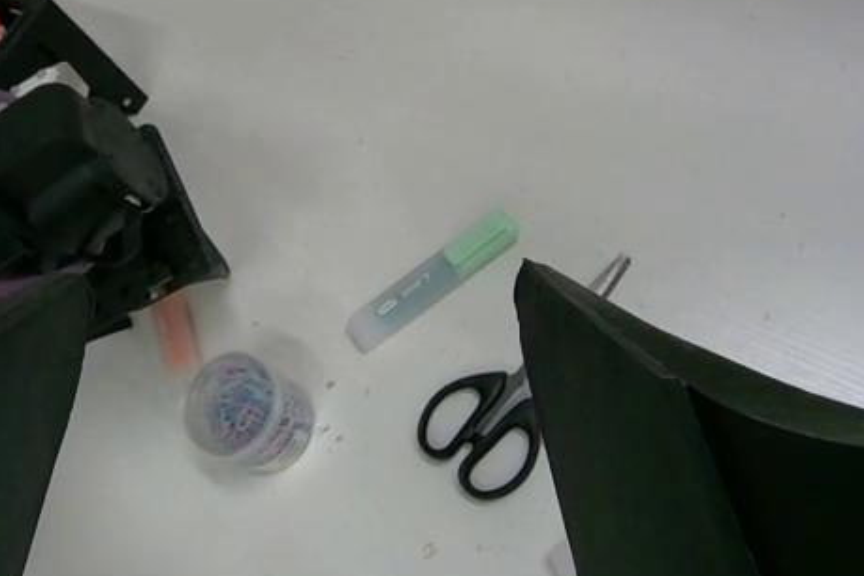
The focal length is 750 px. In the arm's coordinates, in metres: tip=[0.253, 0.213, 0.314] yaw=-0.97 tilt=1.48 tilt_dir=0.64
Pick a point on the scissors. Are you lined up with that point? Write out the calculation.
Scissors: at (505, 409)
Spot straight below the gripper: (533, 528)
Error right in the picture ≈ -0.005 m
Error up in the picture ≈ 0.060 m
Picture right, in the arm's axes = (cos(yaw), sin(yaw)) = (cos(-0.97), sin(-0.97)) = (0.565, -0.825)
Picture up, in the arm's axes = (-sin(yaw), cos(yaw)) = (0.825, 0.565)
Move = error right · picture right + error up · picture up = -0.005 · (0.565, -0.825) + 0.060 · (0.825, 0.565) = (0.047, 0.038) m
Target = tip + move = (0.253, 0.213) + (0.047, 0.038) = (0.300, 0.251) m
Length of the move = √(0.047² + 0.038²) = 0.060 m
Lined up (within 0.02 m)? 0.060 ≥ 0.02, so no
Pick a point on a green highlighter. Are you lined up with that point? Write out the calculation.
Green highlighter: at (467, 253)
Spot straight below the gripper: (533, 528)
Error right in the picture ≈ -0.012 m
Error up in the picture ≈ 0.150 m
Picture right, in the arm's axes = (cos(yaw), sin(yaw)) = (cos(-0.97), sin(-0.97)) = (0.565, -0.825)
Picture up, in the arm's axes = (-sin(yaw), cos(yaw)) = (0.825, 0.565)
Move = error right · picture right + error up · picture up = -0.012 · (0.565, -0.825) + 0.150 · (0.825, 0.565) = (0.117, 0.095) m
Target = tip + move = (0.253, 0.213) + (0.117, 0.095) = (0.370, 0.308) m
Length of the move = √(0.117² + 0.095²) = 0.151 m
Lined up (within 0.02 m)? 0.151 ≥ 0.02, so no
